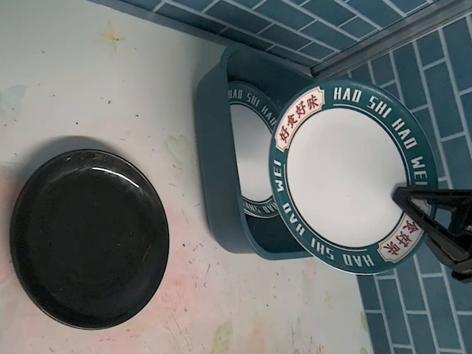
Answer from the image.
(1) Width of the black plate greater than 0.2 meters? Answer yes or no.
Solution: no
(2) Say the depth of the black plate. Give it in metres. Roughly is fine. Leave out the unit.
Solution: 0.33
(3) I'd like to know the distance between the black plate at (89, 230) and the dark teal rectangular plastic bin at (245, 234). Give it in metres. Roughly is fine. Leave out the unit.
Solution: 0.16
